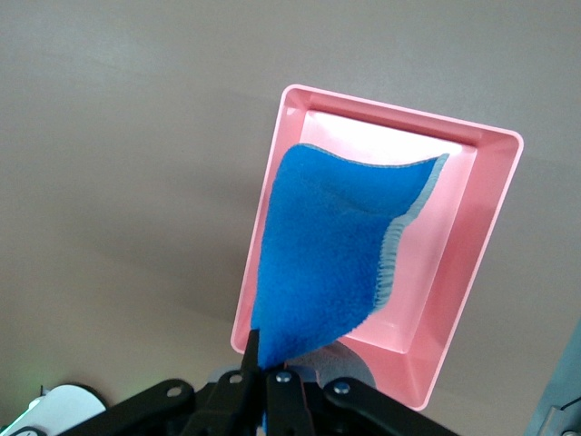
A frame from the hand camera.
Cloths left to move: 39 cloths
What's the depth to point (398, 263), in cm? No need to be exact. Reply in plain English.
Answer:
The distance from the camera to point (398, 263) is 48 cm.
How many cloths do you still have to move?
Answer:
I still have 39 cloths to move.
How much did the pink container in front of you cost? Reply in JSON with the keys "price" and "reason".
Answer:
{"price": null, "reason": "I can't tell the price of the container from the photo."}
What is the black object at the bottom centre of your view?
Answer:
It is a gripper.
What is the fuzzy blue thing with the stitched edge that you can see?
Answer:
It is a blue cloth.
